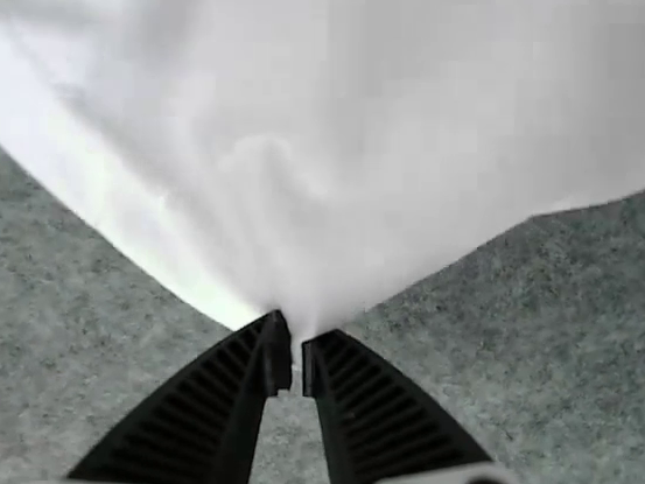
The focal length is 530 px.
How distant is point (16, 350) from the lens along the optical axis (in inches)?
6.26

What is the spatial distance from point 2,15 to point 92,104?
0.026 meters

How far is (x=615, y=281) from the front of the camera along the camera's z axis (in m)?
0.163

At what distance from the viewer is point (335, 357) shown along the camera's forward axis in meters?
0.115

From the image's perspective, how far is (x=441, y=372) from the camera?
0.173 meters

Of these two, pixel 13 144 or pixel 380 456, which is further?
pixel 13 144

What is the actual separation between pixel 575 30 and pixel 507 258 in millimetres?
62

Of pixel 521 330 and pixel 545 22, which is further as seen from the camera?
pixel 521 330

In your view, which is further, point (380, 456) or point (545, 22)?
point (545, 22)

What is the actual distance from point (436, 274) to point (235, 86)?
7.9cm

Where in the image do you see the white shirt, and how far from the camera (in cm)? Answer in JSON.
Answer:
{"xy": [363, 120], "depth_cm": 12.7}

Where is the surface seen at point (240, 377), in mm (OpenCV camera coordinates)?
(-16, 27, 107)

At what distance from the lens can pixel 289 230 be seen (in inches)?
5.25

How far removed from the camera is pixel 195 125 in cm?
12.4

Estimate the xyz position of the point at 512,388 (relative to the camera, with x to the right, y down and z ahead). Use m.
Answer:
(0.063, 0.049, 0.179)

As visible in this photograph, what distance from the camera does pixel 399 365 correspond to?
17.1 cm

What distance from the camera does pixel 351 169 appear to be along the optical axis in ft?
0.429

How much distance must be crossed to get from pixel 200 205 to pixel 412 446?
0.245 feet
